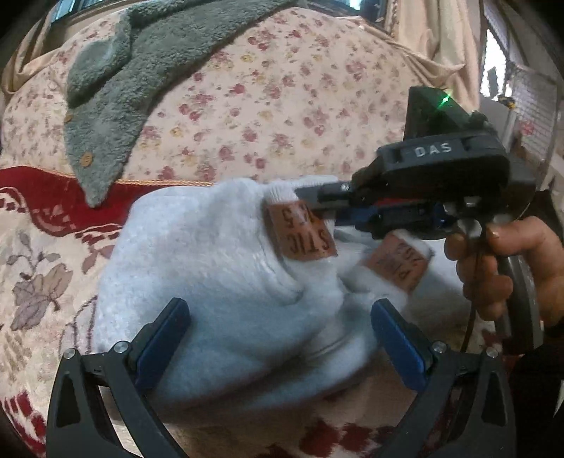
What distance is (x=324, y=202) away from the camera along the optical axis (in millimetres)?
137

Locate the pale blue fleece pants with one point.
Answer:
[219,275]

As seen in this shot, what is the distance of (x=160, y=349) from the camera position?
0.070 meters

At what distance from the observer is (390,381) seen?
0.460 feet

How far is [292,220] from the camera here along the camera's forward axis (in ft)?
0.446

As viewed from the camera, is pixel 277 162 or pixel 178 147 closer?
pixel 178 147

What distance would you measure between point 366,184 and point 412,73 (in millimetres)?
725

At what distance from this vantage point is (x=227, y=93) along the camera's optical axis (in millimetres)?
352

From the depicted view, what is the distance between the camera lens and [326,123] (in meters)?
0.430

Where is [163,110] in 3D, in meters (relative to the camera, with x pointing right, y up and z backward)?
(-0.231, 0.248, -0.323)

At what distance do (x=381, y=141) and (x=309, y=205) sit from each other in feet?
1.611

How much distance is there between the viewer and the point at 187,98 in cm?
33.4

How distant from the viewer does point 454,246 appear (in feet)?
0.365

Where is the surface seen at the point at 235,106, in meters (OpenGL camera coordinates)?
(-0.088, 0.254, -0.362)

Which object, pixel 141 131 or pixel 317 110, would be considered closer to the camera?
pixel 141 131

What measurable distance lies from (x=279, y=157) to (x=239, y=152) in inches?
3.08

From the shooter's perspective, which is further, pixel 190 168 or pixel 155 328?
pixel 190 168

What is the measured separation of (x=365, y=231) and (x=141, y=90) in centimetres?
41.4
